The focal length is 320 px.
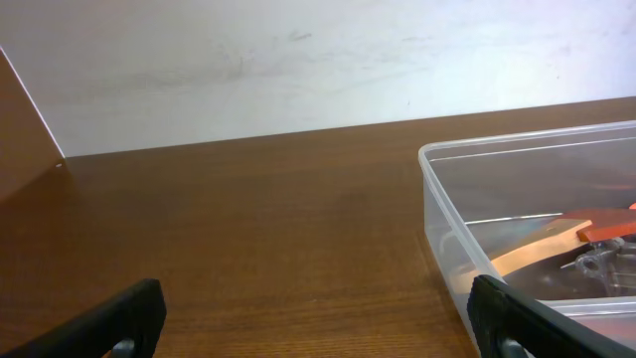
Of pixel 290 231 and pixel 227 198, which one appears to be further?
pixel 227 198

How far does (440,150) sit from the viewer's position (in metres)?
0.303

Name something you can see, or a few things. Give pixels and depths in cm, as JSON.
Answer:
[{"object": "white wall", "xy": [297, 60], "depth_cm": 55.5}]

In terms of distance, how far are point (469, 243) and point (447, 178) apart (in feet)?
0.425

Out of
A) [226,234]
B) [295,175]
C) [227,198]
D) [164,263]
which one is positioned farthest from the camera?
[295,175]

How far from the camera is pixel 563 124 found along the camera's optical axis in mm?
526

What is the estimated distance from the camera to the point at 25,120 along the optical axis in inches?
23.14

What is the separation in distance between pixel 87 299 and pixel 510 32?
695mm

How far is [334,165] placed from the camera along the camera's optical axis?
1.637ft

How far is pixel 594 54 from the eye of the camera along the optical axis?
0.548m

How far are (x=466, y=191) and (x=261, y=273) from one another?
0.740 feet

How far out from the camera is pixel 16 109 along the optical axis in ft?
1.882

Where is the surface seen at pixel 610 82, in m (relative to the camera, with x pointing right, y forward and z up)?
(0.523, 0.573, 0.175)

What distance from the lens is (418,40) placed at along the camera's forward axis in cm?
53.8

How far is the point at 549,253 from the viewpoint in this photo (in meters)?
0.269

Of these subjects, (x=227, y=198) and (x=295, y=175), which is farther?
(x=295, y=175)

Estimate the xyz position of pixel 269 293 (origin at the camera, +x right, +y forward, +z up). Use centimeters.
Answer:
(-4.7, 30.6, -10.8)

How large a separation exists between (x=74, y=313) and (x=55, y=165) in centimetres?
44.8
